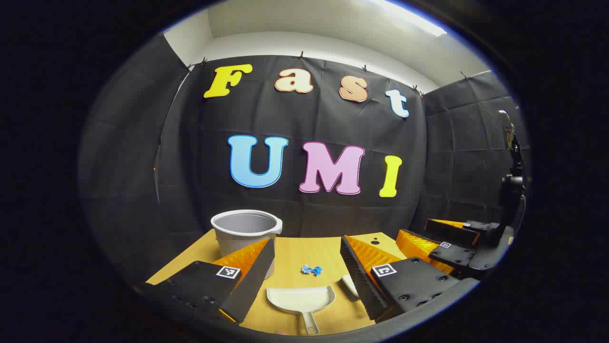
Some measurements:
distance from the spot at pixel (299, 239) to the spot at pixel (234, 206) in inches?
17.6 inches
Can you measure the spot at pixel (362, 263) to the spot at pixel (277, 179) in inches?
29.2 inches
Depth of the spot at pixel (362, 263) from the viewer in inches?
3.3 inches
